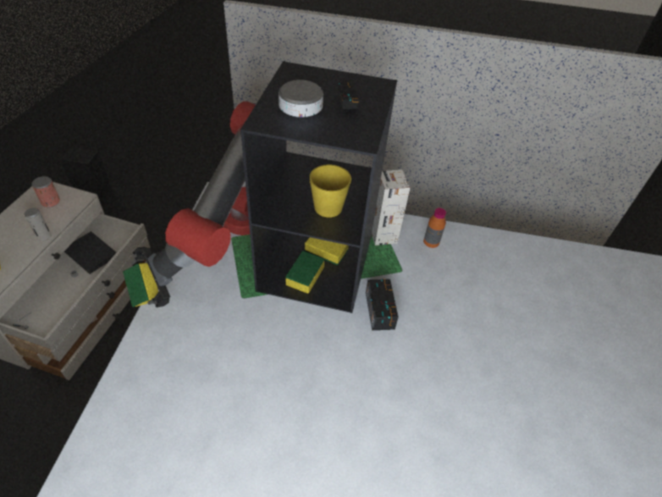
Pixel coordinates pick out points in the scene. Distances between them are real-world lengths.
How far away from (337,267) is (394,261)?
163mm

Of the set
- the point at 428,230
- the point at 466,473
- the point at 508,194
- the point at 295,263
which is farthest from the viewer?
the point at 508,194

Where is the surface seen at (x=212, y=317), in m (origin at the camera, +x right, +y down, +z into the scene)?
(-0.290, 0.169, 1.216)

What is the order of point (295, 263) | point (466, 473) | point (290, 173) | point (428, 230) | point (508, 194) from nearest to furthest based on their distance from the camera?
1. point (466, 473)
2. point (290, 173)
3. point (295, 263)
4. point (428, 230)
5. point (508, 194)

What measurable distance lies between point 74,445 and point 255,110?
0.754 metres

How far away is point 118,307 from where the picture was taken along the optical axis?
220.2 centimetres

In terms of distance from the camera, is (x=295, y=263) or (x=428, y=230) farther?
(x=428, y=230)

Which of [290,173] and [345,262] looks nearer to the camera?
[290,173]

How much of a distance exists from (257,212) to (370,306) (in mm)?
361

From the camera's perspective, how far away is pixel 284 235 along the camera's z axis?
1.406 m

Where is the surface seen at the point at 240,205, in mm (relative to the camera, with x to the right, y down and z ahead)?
(-239, -114, 1323)

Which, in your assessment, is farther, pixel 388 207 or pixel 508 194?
pixel 508 194

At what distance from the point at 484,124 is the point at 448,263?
52.0cm

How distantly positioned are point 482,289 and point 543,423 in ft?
1.199

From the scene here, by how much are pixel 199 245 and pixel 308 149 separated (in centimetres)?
87.6

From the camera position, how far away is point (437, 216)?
52.71 inches

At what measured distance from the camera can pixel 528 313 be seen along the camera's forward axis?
1279mm

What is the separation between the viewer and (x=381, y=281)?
1.251 metres

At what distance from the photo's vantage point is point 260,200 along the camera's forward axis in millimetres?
1124

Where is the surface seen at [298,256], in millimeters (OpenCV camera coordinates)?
(-89, 21, 1358)

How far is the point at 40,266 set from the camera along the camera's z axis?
75.43 inches

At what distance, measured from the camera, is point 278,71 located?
41.79 inches

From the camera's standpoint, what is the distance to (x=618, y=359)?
120.2 cm
